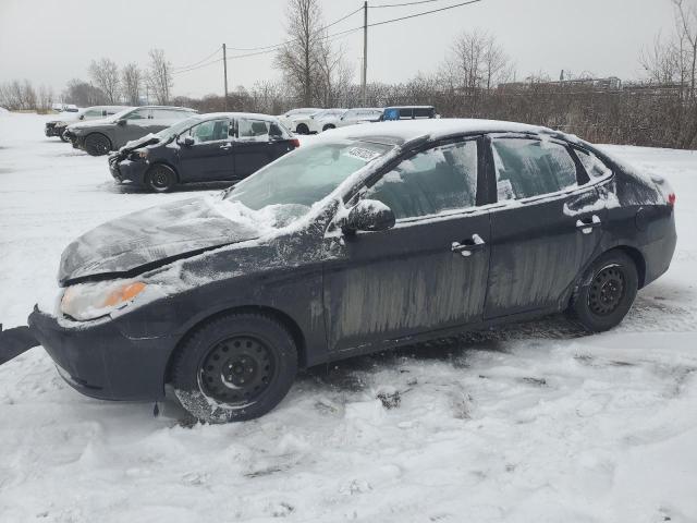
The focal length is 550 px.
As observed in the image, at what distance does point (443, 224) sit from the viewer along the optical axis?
11.1ft

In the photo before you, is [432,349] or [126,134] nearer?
[432,349]

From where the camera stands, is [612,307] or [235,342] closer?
[235,342]

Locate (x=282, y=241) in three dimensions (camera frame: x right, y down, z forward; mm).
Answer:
(-360, -110, 3035)

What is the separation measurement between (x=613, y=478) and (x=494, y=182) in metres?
1.88

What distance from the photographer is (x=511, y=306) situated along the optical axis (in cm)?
372

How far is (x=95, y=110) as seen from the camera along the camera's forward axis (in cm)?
2362

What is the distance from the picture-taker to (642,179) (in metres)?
4.25

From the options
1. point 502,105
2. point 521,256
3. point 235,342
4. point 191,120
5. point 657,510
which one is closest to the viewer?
point 657,510

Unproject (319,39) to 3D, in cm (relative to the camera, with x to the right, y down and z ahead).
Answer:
(-237, -1821, 4559)

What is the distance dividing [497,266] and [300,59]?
1795 inches

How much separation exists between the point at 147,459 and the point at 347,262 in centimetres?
144

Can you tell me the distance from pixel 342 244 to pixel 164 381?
1.20 metres

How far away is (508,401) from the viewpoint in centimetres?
324

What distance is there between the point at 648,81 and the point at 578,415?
2008 cm

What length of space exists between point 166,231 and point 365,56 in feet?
107

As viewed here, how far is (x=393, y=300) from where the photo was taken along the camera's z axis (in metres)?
3.32

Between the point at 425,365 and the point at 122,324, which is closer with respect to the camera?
the point at 122,324

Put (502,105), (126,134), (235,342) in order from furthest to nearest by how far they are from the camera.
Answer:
(502,105) → (126,134) → (235,342)

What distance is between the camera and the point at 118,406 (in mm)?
3227

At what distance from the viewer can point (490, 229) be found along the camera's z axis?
3514 millimetres

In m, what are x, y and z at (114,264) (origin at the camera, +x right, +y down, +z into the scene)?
(-1.24, 0.01, 2.94)

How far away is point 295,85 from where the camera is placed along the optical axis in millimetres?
46094
